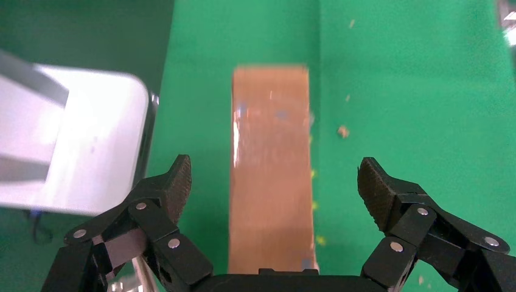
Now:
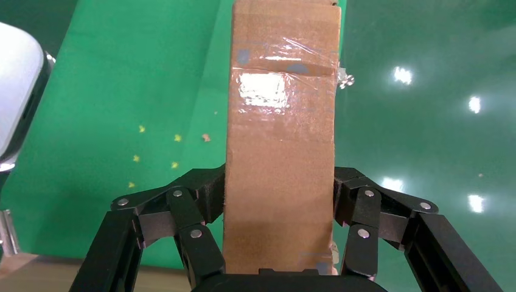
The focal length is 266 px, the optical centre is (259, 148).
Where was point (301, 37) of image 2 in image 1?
moved
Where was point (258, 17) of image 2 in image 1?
moved
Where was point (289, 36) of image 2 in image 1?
moved
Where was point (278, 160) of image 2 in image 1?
moved
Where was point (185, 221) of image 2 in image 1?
on the gripper
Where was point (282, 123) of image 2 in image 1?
moved
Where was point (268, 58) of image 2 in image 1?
moved
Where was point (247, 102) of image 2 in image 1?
moved
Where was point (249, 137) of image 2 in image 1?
moved
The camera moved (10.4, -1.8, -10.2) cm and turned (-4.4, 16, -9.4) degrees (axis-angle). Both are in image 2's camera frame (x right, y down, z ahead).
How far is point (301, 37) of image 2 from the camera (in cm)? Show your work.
In image 1: it moved, so can't triangulate
Depth by eye ≈ 12.2 cm
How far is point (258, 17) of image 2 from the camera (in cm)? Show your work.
In image 1: it moved, so can't triangulate
Depth by eye ≈ 12.1 cm
